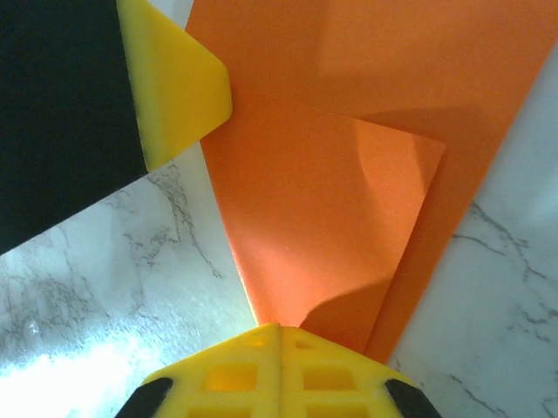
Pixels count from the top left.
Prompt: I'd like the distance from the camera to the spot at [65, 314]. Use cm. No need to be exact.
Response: 17 centimeters

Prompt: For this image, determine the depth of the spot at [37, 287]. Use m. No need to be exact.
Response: 0.18 meters

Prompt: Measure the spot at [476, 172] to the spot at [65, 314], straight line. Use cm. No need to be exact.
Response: 18 centimeters

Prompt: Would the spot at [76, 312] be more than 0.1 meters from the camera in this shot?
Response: yes

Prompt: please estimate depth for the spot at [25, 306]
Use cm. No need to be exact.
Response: 19 centimeters

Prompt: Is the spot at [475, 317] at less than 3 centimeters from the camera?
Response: no

